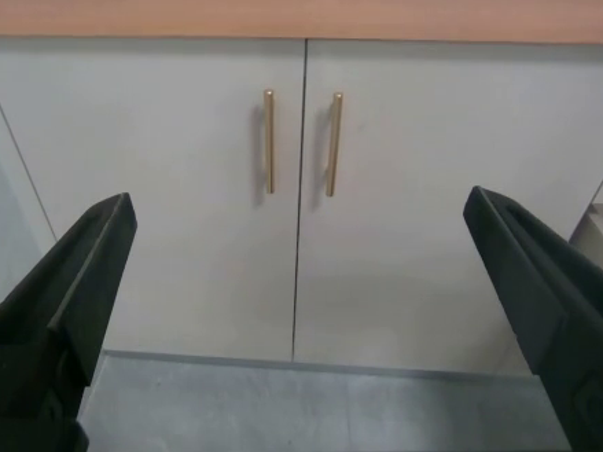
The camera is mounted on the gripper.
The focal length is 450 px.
Comparing the cupboard doors at column 147, row 193 with the surface at column 458, row 39, the object at greater depth is the cupboard doors at column 147, row 193.
In the comparison between the surface at column 6, row 197 and the surface at column 103, row 434, the closer to the camera is the surface at column 6, row 197.
The camera's distance to the surface at column 430, row 356 is greater than its distance to the surface at column 208, row 190 by 10.2 inches.
From the viewpoint of this photo, the surface at column 186, row 407 is 36.8 inches away.
